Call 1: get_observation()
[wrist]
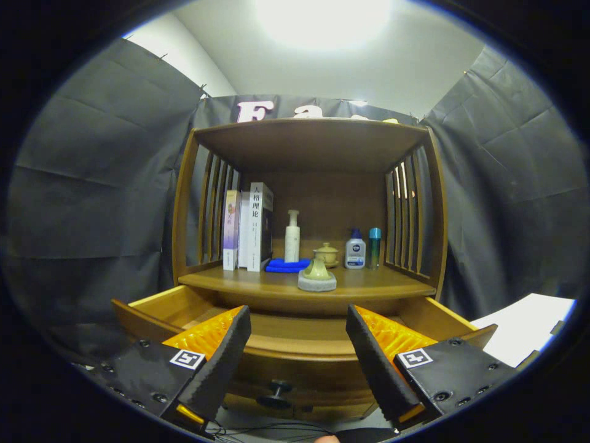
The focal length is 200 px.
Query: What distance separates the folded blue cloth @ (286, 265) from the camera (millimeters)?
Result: 520 mm
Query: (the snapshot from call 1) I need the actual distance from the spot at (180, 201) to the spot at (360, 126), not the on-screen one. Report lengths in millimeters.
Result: 416 mm
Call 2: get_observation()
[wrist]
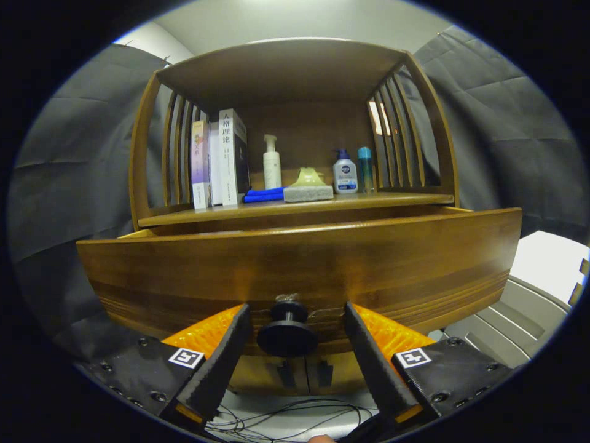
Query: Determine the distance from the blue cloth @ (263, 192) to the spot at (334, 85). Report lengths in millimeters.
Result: 412 mm
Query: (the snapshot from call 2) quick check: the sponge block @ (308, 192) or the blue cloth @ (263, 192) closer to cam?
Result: The sponge block
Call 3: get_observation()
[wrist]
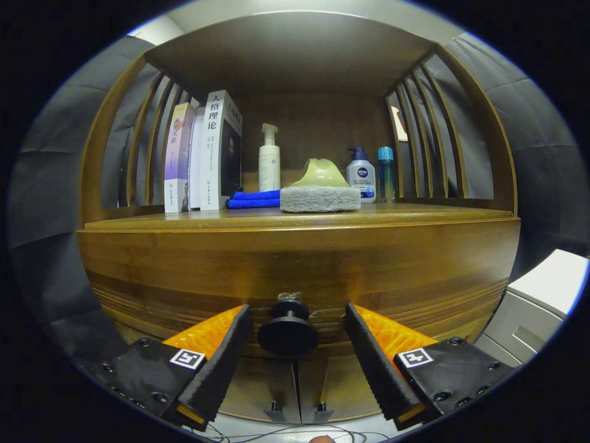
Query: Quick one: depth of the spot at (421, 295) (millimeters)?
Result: 139 mm
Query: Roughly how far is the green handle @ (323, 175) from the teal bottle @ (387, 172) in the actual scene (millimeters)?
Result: 285 mm
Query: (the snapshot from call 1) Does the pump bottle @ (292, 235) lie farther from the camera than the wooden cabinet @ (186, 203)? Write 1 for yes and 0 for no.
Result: 1
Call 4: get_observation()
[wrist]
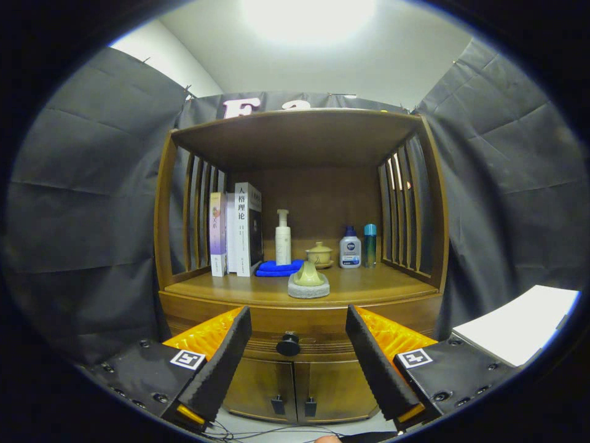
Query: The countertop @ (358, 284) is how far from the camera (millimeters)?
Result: 384 mm
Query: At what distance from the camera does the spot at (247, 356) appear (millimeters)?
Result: 290 mm
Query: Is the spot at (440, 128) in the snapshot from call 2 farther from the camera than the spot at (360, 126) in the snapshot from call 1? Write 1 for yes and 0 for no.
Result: 0
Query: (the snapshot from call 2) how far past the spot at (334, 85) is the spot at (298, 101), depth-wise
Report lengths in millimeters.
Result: 117 mm
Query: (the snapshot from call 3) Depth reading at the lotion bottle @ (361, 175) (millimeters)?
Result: 391 mm
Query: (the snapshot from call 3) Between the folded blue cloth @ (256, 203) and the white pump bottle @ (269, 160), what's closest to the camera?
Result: The folded blue cloth
